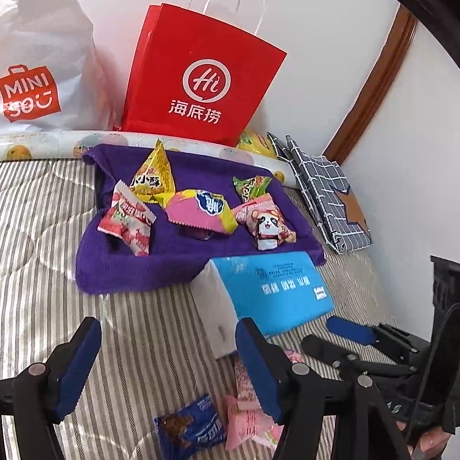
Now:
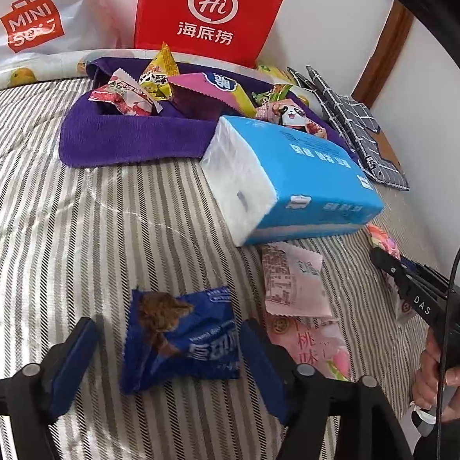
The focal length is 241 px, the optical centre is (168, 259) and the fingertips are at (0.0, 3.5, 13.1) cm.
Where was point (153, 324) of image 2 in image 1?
[171, 431]
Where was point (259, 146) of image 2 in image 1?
[237, 295]
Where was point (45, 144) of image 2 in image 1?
[58, 259]
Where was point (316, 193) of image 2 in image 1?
[274, 327]
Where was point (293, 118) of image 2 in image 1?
[269, 228]
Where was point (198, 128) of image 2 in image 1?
[190, 264]
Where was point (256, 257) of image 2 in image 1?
[229, 364]
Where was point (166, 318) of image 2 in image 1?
[178, 426]
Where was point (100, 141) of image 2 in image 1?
[112, 276]
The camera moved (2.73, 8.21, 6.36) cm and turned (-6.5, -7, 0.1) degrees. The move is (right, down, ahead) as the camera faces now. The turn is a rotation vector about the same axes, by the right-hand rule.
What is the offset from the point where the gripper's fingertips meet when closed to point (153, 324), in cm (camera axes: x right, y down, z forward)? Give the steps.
Match in image 1: (171, 431)
Lens distortion: too large to triangulate
Estimated depth ~ 11.5 cm
Right of the camera = (x - centre x) * depth / focal length = (153 - 168) * 11.5 / 241 = -0.7 cm
Down from the camera = (y - centre y) * depth / focal length = (324 - 259) * 11.5 / 241 = 3.1 cm
From the fingertips = (right, down, depth) - fingertips = (-0.7, 3.1, 11.5) - (0.0, 3.5, 13.1) = (-0.7, -0.4, -1.6) cm
Between the fingers? yes
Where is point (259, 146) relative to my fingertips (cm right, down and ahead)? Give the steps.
Match in image 1: (237, 295)
Lens distortion: too large to triangulate
Estimated depth ~ 13.2 cm
Right of the camera ~ 5.7 cm
Down from the camera ~ -7.1 cm
From the fingertips = (right, down, depth) - fingertips = (5.7, -7.1, 13.2) - (0.0, 3.5, 13.1) = (5.7, -10.6, 0.1) cm
Between the fingers? no
